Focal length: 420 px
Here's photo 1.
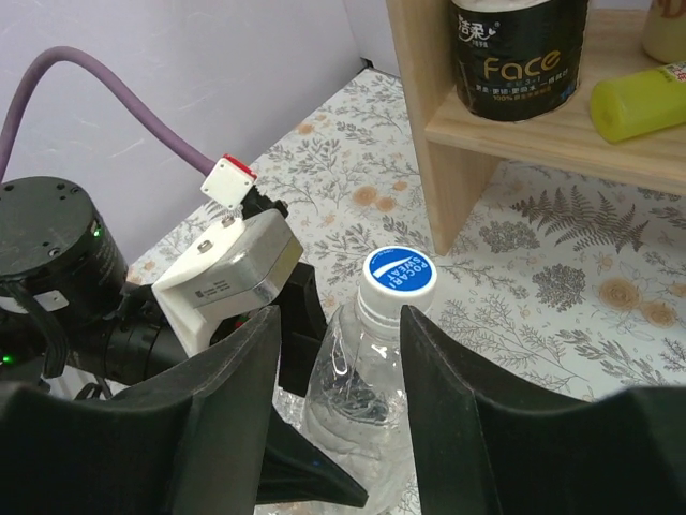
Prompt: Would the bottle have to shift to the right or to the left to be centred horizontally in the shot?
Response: left

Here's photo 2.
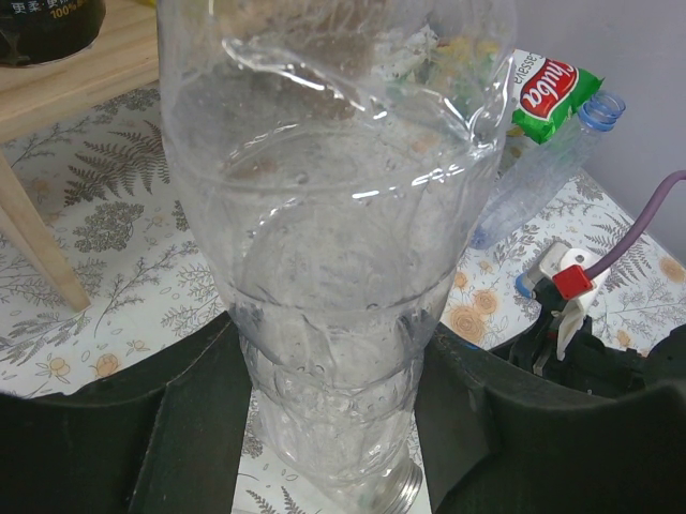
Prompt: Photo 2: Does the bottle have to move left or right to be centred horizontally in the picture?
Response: left

